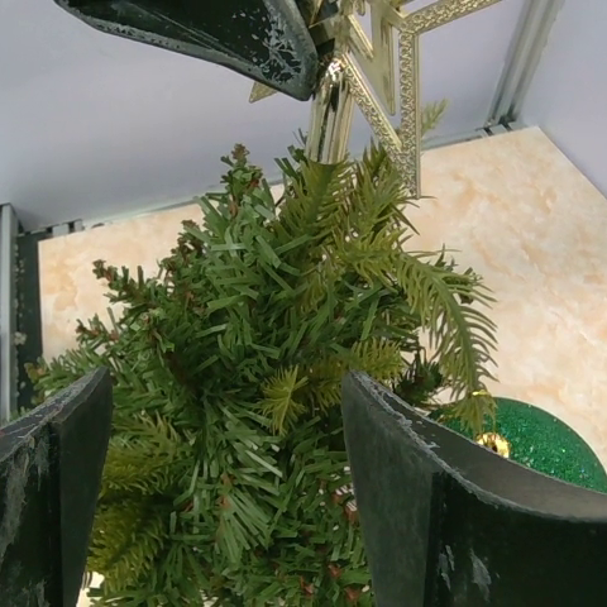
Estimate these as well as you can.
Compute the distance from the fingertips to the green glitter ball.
11.9cm.
